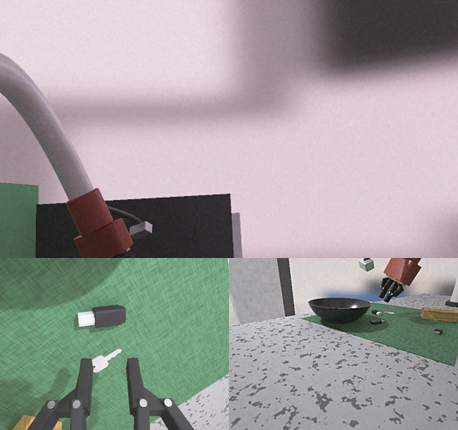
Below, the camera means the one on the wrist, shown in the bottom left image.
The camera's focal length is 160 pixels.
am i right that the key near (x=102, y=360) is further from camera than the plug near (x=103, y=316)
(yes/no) Yes.
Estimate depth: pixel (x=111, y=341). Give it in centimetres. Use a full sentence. Measured from the camera, pixel (x=111, y=341) is 18.5 centimetres away.
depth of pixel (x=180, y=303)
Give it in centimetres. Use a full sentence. Pixel (x=180, y=303) is at a depth of 18.2 centimetres.
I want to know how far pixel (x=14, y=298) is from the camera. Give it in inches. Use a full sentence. The camera sees pixel (x=14, y=298) at a depth of 5.1 inches.
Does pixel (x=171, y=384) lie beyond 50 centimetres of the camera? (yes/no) No.
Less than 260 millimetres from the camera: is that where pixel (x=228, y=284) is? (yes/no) Yes.
